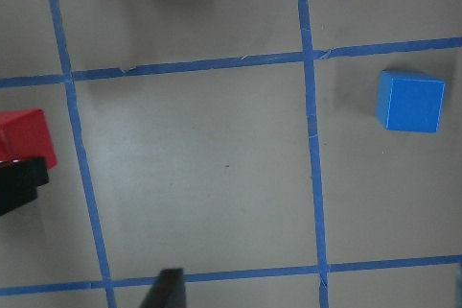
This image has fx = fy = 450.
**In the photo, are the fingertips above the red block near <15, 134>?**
no

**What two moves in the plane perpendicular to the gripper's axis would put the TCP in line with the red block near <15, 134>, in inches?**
left by 8.9 in; up by 0.8 in

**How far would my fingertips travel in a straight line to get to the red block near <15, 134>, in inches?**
11.8 in

